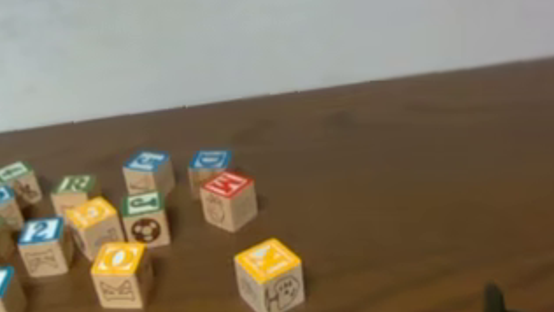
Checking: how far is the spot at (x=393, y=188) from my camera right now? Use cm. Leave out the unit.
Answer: 45.7
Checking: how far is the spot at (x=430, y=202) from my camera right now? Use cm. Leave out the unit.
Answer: 43.7
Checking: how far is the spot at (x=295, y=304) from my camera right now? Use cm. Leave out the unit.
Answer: 35.1
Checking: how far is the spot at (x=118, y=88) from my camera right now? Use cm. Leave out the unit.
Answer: 60.8
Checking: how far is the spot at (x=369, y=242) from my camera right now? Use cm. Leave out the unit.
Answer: 40.0
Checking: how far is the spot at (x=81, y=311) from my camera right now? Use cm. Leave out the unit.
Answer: 35.4
